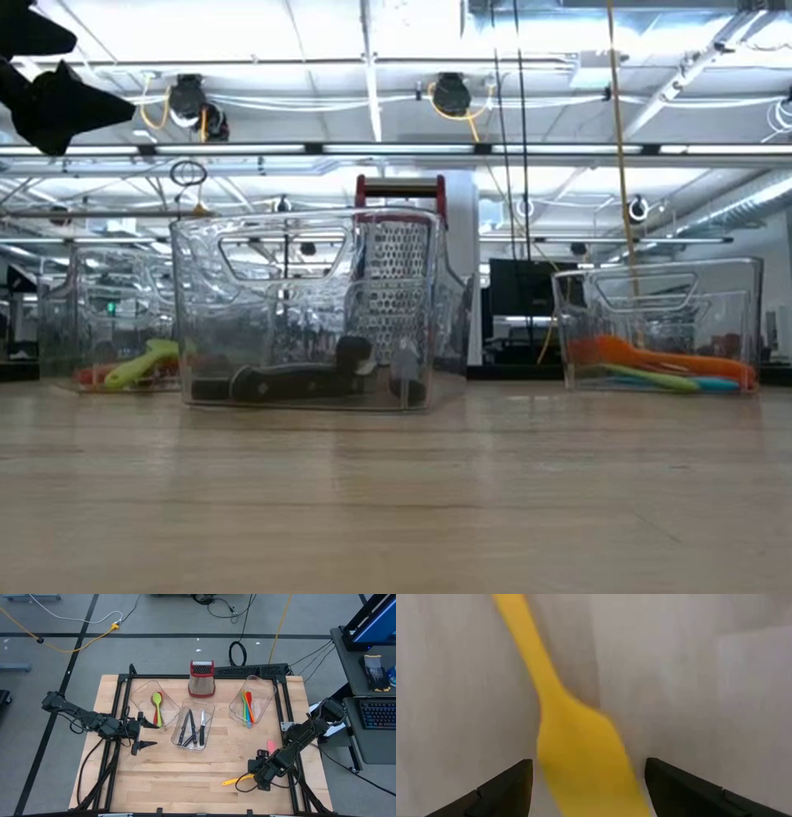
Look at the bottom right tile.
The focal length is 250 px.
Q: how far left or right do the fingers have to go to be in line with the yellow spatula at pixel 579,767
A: 0.4 centimetres left
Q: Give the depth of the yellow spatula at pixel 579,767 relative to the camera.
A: around 11.3 centimetres
